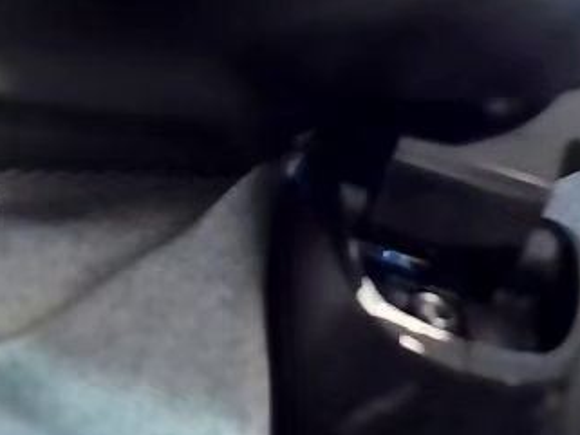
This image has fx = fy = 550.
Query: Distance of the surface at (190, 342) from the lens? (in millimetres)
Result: 61 millimetres
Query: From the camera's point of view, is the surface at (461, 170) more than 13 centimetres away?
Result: nope
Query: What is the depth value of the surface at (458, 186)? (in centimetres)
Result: 6.5 centimetres
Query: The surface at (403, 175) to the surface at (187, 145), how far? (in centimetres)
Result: 2.6 centimetres
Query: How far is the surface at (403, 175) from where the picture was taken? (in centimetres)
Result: 6.5 centimetres
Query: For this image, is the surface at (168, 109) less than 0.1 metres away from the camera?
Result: yep
